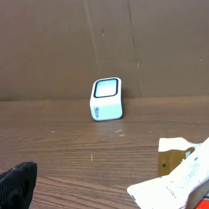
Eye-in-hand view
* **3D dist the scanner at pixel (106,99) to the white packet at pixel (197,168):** 34.1 cm
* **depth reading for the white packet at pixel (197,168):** 24.0 cm
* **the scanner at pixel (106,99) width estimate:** 9.3 cm
